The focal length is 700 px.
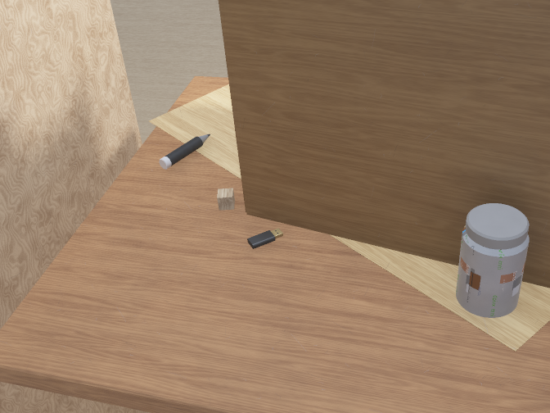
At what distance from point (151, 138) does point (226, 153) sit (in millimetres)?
133

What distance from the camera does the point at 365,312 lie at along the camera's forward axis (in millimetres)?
750

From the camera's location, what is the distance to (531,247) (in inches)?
29.06

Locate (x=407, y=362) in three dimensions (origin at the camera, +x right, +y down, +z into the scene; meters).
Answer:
(0.131, 0.153, 0.693)

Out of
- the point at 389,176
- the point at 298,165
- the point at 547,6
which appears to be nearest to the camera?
the point at 547,6

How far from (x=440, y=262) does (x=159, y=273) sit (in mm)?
327

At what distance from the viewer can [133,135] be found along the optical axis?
4.406 feet

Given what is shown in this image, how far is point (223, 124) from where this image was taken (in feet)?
3.584

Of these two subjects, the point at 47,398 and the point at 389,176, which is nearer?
the point at 389,176

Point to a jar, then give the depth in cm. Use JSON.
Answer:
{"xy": [492, 260], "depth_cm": 67.7}

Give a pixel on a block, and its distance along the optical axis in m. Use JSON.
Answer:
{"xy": [226, 199], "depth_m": 0.905}

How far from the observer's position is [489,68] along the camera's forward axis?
0.645m

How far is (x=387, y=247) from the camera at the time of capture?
32.59 inches

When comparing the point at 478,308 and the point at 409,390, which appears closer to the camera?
the point at 409,390

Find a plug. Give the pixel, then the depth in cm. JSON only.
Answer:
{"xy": [264, 238], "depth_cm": 85.1}

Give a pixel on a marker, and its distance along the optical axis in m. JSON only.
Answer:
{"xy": [182, 152], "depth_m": 1.011}

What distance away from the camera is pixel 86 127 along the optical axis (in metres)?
1.172

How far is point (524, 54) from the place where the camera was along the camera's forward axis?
2.048 ft

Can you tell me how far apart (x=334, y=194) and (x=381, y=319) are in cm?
15.9

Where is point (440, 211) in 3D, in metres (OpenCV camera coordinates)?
(0.179, 0.006, 0.763)

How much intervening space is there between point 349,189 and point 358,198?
1.5 cm
